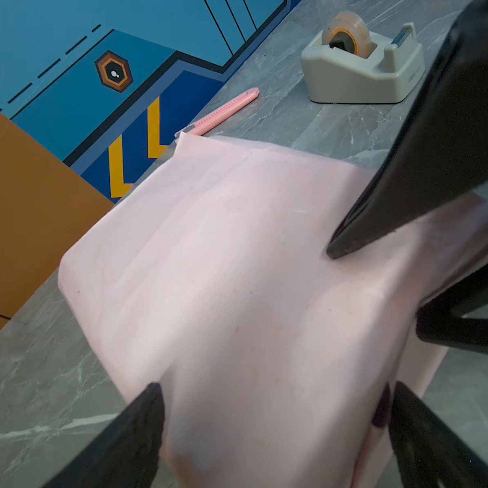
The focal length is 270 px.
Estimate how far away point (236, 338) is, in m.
0.108
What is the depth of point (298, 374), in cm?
9.1
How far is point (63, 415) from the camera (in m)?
0.235
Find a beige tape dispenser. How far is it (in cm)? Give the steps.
Position in the image: (359, 66)
Edge pixels: (301, 57), (423, 57)
Apparent size = 423 - 301 = 122 px
Physical size ≈ 11.9 cm
Depth = focal length · physical size / apparent size = 270 · 11.9 / 122 = 26.3 cm
